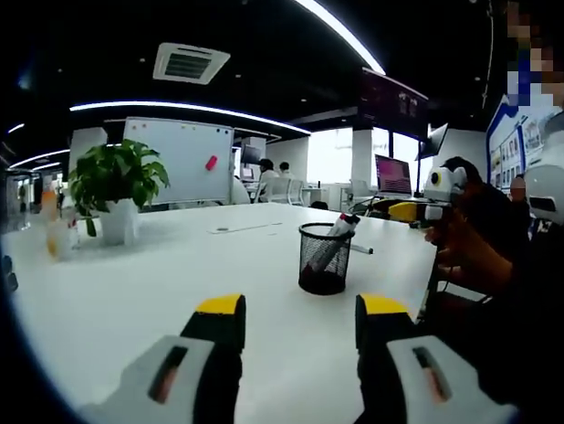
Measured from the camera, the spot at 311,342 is 0.18m away.
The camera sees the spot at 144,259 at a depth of 0.36m.
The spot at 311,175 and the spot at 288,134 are 1.55m apart.
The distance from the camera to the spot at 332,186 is 5.10m.
